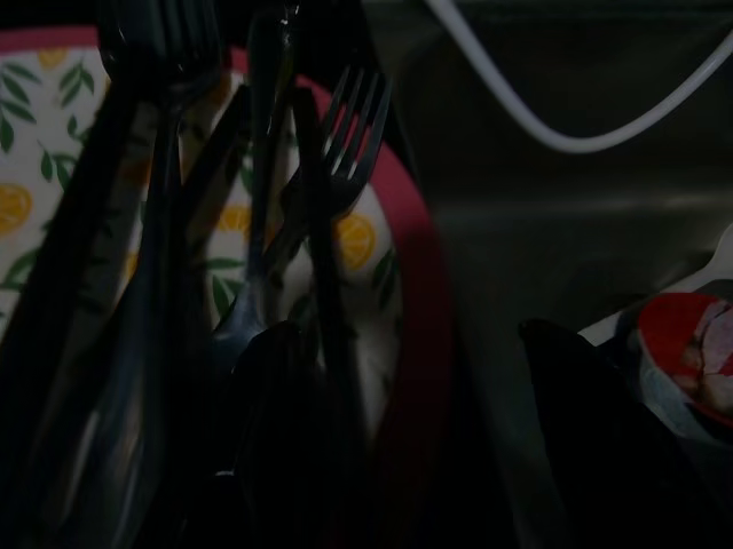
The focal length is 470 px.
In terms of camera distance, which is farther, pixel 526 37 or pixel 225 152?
pixel 526 37

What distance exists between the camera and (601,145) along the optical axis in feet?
1.115

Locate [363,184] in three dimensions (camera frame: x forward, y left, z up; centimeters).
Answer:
(13.9, 0.2, 2.6)

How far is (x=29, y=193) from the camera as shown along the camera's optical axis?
14.4 cm

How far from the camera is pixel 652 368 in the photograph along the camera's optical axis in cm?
33.8

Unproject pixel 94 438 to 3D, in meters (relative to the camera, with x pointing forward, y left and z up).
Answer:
(0.095, 0.057, -0.035)

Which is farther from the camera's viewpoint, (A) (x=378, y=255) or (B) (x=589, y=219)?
(B) (x=589, y=219)

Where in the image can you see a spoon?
[246, 332]

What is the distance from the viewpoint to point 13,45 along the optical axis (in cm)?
15.9

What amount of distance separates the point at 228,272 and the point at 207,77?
69 mm

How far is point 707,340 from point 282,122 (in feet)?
1.322

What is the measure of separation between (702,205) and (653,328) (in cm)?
17.3

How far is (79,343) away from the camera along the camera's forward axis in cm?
10.6

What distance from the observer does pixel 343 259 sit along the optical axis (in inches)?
5.02

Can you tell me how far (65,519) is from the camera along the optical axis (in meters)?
0.088

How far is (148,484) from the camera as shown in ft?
0.288

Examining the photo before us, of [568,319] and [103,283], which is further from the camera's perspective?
[568,319]
